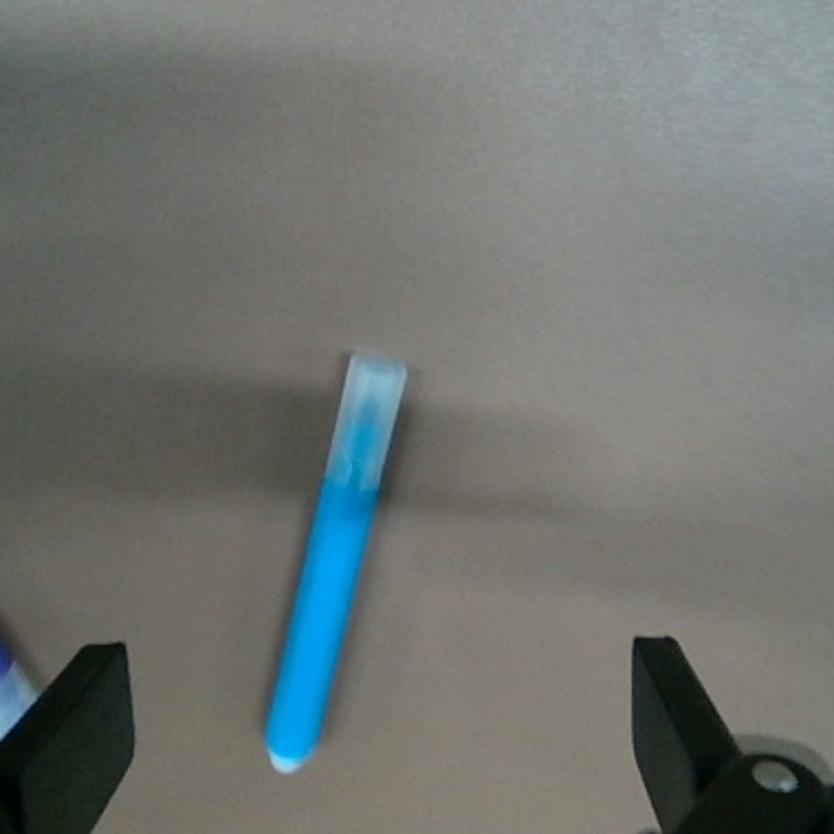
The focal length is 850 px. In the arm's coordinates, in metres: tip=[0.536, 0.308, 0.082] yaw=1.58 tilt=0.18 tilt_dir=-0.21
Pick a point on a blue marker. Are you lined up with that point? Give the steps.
Blue marker: at (372, 394)
Spot straight below the gripper: (408, 473)
Error right in the image: about -0.009 m
Error up in the image: about 0.025 m
Image right, in the arm's axes = (cos(yaw), sin(yaw)) = (cos(1.58), sin(1.58)) = (-0.009, 1.000)
Image up, in the arm's axes = (-sin(yaw), cos(yaw)) = (-1.000, -0.009)
Move = error right * image right + error up * image up = -0.009 * (-0.009, 1.000) + 0.025 * (-1.000, -0.009) = (-0.025, -0.009) m
Goal = tip + move = (0.536, 0.308) + (-0.025, -0.009) = (0.511, 0.299) m
Length of the move = sqrt((-0.025)^2 + (-0.009)^2) = 0.027 m
Lined up (within 0.02 m)? 0.027 >= 0.02, so no
